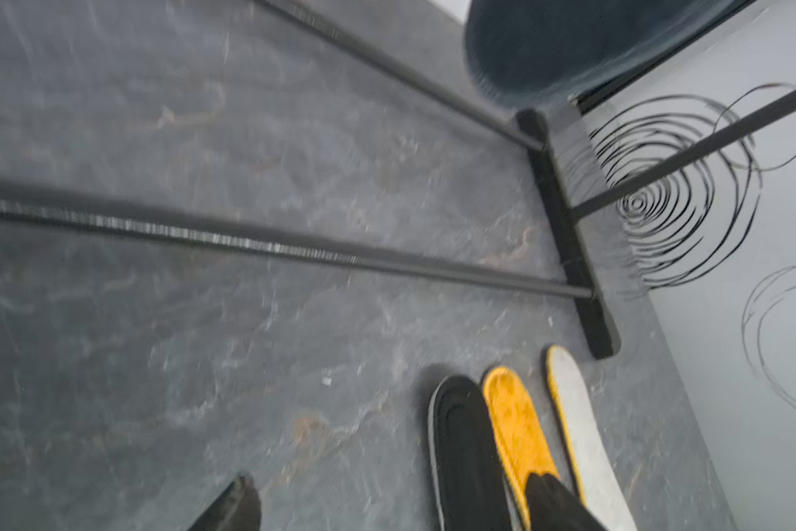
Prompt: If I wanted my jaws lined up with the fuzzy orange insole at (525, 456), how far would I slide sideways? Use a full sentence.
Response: Measured sideways from the fingers, the position of the fuzzy orange insole at (525, 456) is 102 mm to the right.

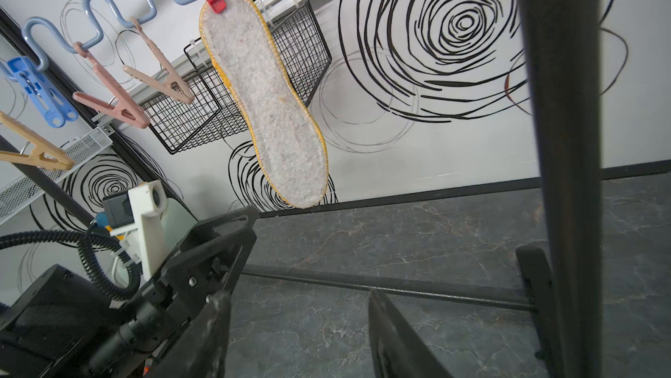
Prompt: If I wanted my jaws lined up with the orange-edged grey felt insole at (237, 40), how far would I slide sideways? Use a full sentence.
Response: Measured sideways from the fingers, the position of the orange-edged grey felt insole at (237, 40) is 60 mm to the left.

